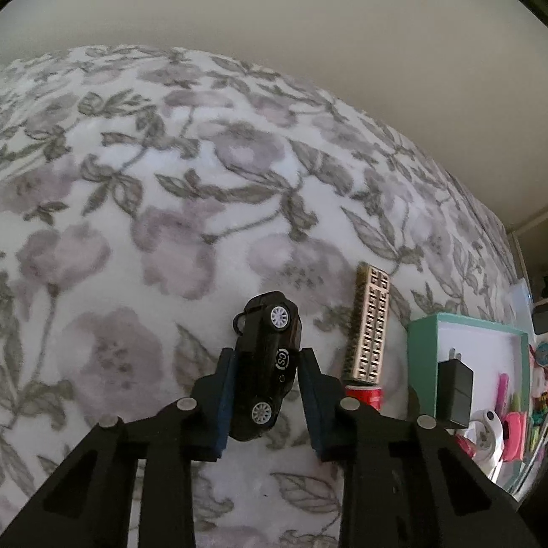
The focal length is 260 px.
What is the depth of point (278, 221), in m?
0.172
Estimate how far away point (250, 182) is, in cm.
17.5
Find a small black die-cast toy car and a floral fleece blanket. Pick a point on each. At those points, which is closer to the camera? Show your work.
Small black die-cast toy car: pixel (269, 324), depth ≈ 10.7 cm
Floral fleece blanket: pixel (114, 200), depth ≈ 14.0 cm
Comparison: 10.7 < 14.0
Closer: small black die-cast toy car
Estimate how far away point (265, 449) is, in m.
0.124
